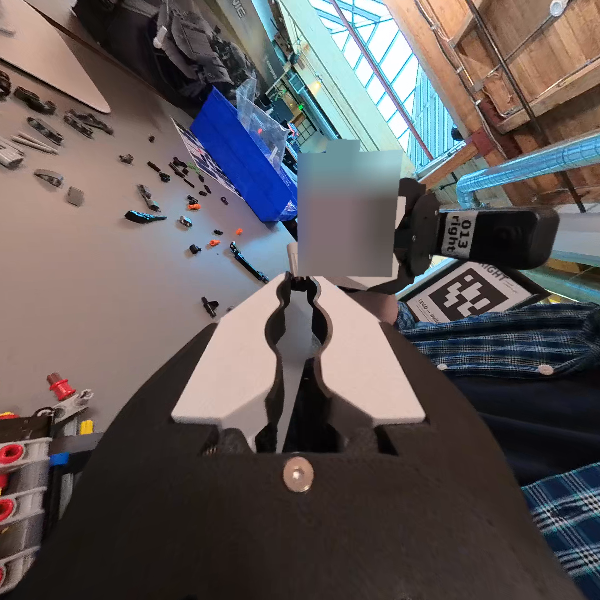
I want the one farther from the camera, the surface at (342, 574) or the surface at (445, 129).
surface at (445, 129)
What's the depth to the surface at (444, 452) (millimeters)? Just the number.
56
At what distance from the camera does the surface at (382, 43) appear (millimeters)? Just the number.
4775
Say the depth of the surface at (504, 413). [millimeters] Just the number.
231
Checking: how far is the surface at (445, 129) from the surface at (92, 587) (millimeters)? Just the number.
5918
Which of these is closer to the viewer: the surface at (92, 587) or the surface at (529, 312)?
surface at (92, 587)
